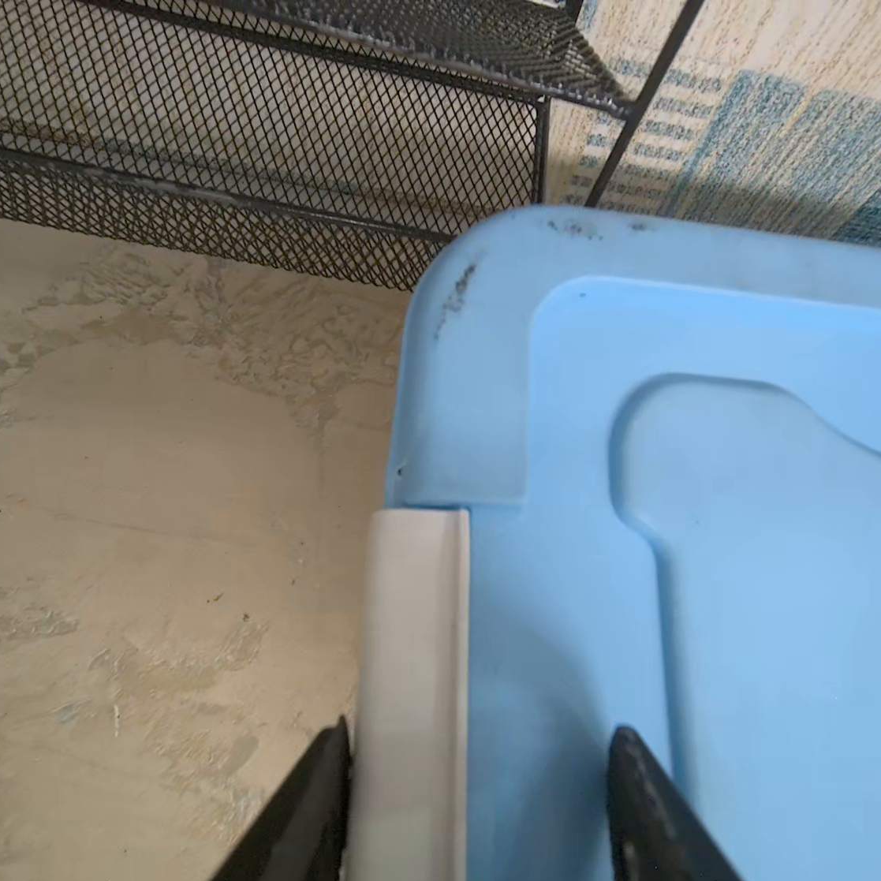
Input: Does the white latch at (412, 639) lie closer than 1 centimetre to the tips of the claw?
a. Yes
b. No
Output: b
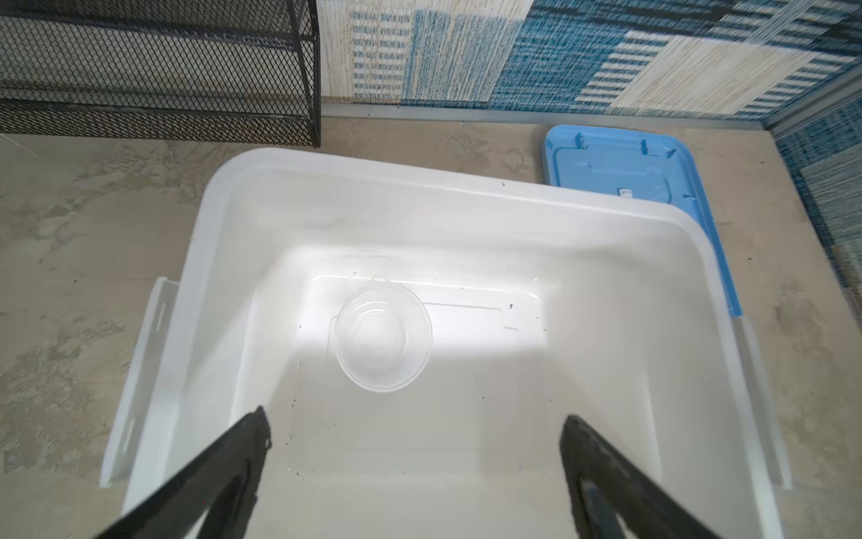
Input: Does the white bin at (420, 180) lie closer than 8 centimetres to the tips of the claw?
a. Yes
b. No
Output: b
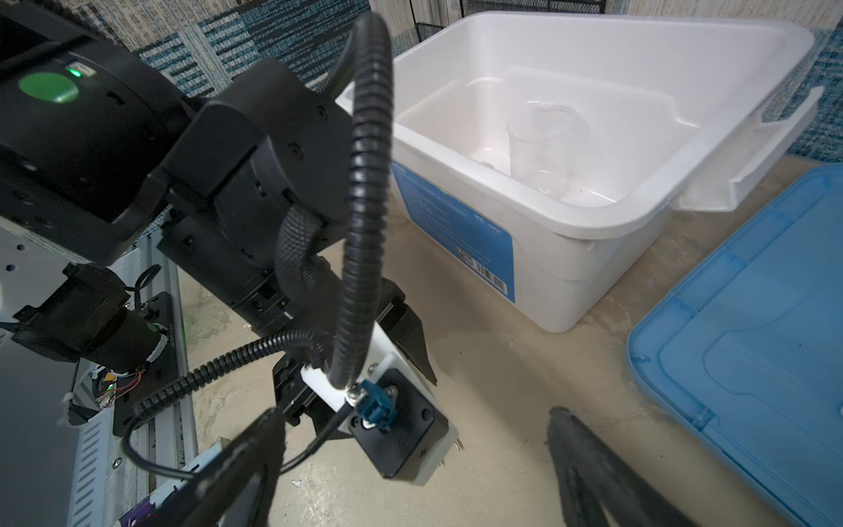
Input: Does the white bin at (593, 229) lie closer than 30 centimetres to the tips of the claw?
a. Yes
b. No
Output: a
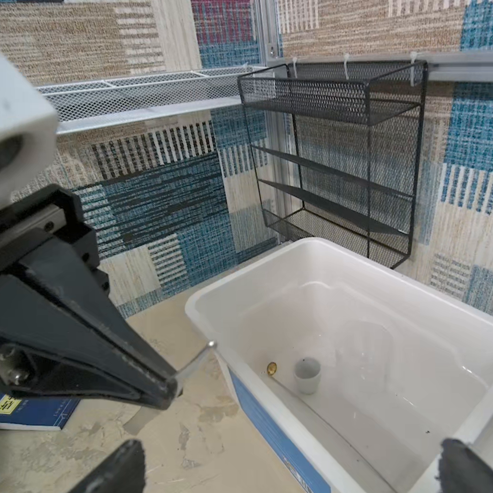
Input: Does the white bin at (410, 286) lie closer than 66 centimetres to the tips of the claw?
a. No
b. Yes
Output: b
